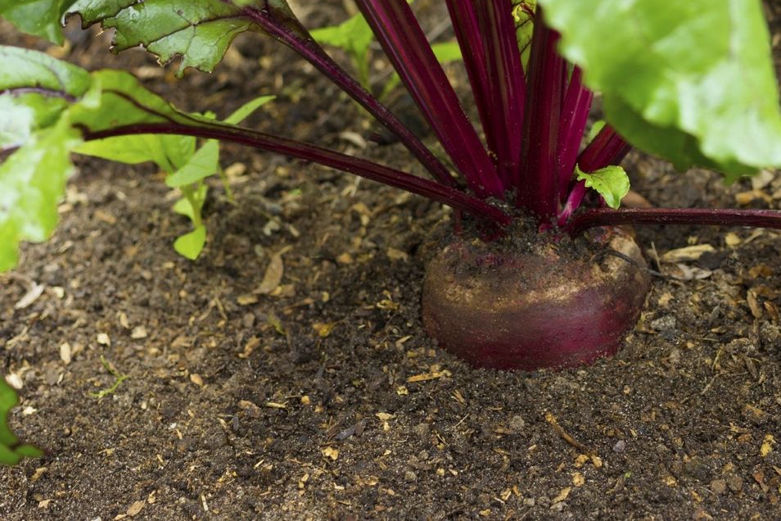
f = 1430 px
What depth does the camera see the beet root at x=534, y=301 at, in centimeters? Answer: 48.8 cm
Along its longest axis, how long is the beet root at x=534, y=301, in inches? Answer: 3.1 in
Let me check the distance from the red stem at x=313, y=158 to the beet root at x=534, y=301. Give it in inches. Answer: 3.5 in
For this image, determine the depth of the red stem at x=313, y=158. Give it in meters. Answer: 0.463 m
